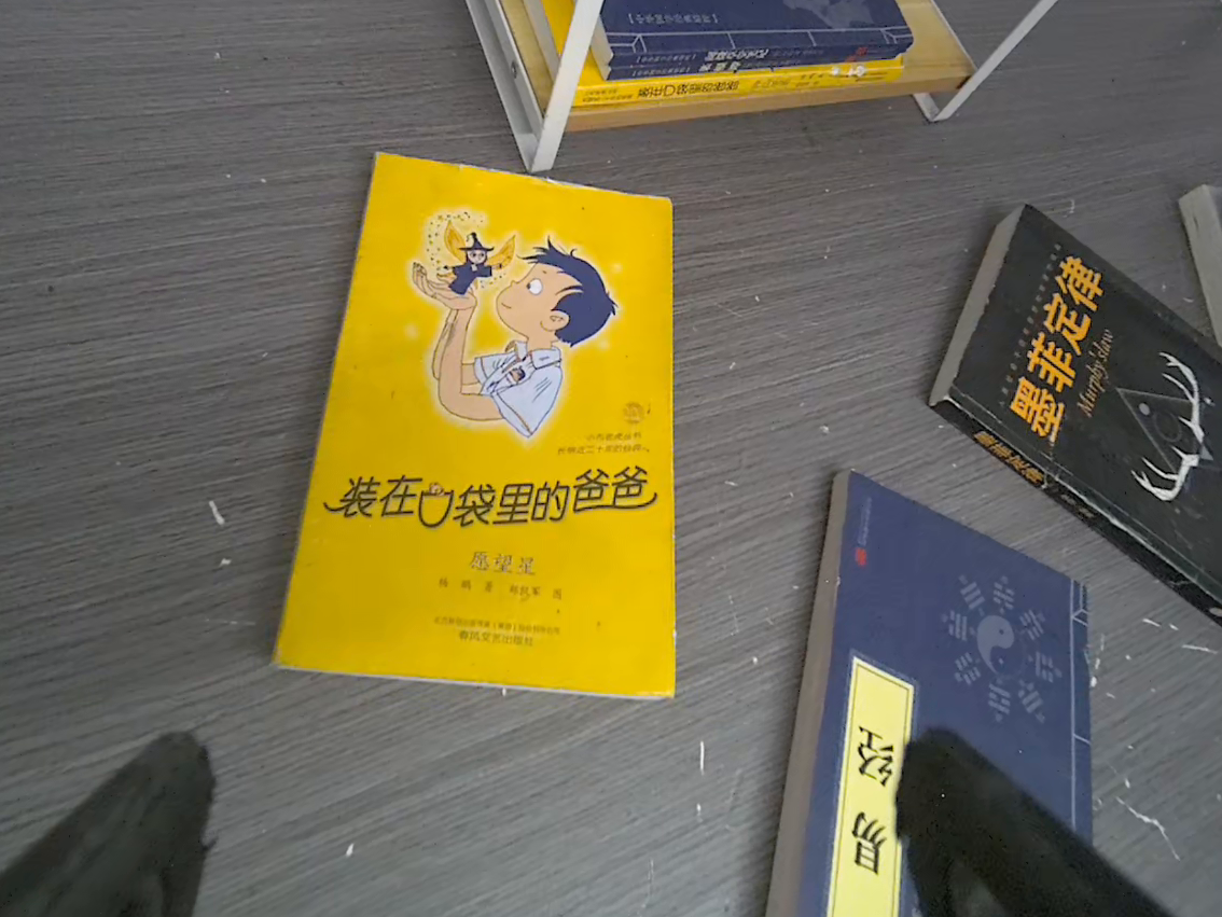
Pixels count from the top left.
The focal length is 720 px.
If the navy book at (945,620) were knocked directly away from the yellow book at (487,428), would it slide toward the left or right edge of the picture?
Right

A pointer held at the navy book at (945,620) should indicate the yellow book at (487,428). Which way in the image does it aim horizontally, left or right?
Left

